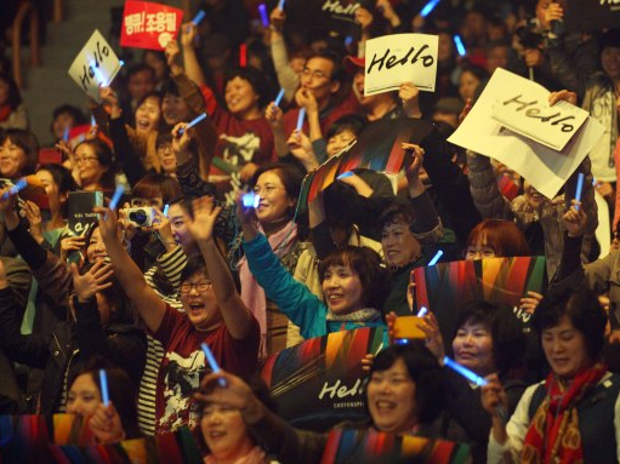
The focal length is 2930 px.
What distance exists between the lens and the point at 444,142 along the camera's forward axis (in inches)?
469

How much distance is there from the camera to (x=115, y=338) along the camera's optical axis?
442 inches

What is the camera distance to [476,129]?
11387mm

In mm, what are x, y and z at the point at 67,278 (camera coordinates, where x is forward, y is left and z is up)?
(12179, 1007, -191)

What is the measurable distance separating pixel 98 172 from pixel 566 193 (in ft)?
15.0

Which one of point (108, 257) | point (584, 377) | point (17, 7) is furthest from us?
point (17, 7)

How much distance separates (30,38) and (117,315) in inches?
433

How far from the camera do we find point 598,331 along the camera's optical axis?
935 cm

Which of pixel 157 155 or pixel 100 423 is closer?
pixel 100 423

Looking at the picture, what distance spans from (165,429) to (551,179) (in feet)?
5.65

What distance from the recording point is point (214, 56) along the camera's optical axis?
1911cm

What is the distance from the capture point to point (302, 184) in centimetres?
1202

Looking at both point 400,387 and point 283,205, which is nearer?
point 400,387

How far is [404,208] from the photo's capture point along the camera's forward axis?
38.0 ft

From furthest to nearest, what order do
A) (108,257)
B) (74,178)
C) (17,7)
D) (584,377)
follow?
(17,7) > (74,178) > (108,257) > (584,377)

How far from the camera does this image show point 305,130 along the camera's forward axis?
15.2 metres

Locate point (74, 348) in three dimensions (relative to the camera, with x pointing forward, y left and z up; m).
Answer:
(11.08, 0.89, -0.44)

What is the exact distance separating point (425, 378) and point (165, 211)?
339 centimetres

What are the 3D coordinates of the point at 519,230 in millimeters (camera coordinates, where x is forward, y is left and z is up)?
(11112, -795, 5)

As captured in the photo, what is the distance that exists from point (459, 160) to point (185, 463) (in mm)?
4569

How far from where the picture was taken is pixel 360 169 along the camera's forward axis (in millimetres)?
12163

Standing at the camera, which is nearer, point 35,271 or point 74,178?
point 35,271

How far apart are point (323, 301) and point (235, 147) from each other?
3.96 m
